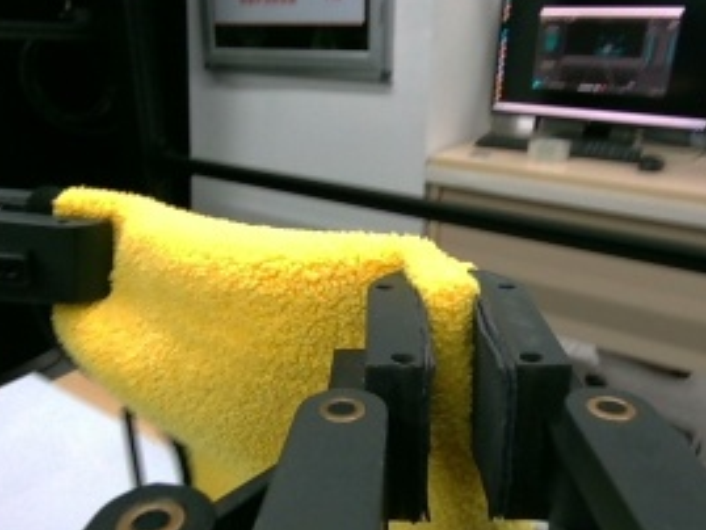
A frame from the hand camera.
(1) Please compare the yellow towel at (x=229, y=334) and the spot at (x=515, y=27) and say which is nearer to the camera. Format: JSON
Solution: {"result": "yellow towel at (x=229, y=334)"}
(2) Please compare the spot at (x=397, y=460) and the spot at (x=229, y=142) and say which is nearer to the camera. Format: JSON
Solution: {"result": "spot at (x=397, y=460)"}
(3) Please compare the spot at (x=463, y=526) and the spot at (x=316, y=400) and say which is nearer to the camera. Format: JSON
Solution: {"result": "spot at (x=316, y=400)"}
(4) distance camera the spot at (x=381, y=95)
In centimeters, please. Format: JSON
Solution: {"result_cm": 145.6}
